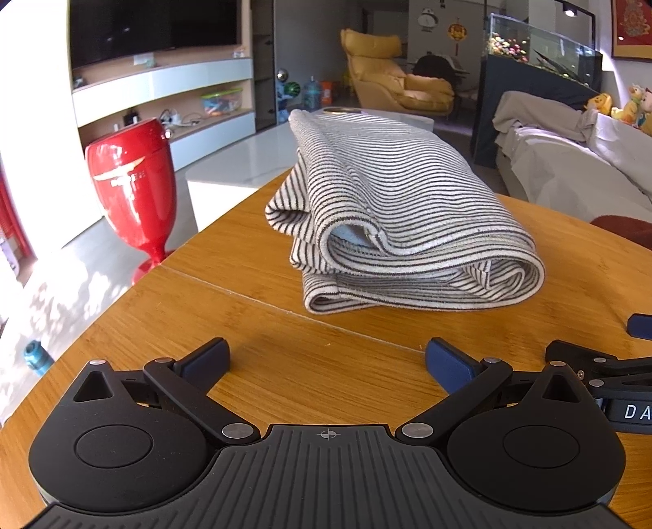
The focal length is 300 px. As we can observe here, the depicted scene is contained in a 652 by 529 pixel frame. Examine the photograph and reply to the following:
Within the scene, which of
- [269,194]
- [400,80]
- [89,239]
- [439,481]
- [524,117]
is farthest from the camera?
[400,80]

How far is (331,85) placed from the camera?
3.989 meters

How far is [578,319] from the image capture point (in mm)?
165

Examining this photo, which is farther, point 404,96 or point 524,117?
point 404,96

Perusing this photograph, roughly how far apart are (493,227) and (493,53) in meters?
2.312

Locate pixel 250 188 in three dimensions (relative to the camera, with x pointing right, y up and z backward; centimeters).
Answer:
(-16.5, 17.2, -62.3)

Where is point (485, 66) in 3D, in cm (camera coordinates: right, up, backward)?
(112.5, 144.5, -160.8)

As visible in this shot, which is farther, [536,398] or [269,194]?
[269,194]

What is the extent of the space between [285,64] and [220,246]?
11.481 ft

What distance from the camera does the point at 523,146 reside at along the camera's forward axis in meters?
1.158

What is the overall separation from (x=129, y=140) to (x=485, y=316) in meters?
0.824

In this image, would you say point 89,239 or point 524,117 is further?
point 524,117

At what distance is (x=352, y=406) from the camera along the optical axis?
13.4cm

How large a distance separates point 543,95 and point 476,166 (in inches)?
31.77

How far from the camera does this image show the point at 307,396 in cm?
13.8

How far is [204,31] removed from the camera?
166.8 cm

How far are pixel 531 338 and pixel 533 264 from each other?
4.7 cm

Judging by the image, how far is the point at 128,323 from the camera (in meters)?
0.169

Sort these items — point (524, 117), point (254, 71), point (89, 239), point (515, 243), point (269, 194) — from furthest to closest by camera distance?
point (254, 71) > point (524, 117) > point (89, 239) > point (269, 194) > point (515, 243)

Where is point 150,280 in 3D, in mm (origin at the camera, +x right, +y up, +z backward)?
(-133, -9, -203)

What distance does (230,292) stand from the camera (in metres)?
0.195

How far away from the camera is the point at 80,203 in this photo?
4.036 ft

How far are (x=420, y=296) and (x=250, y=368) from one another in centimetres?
10.4
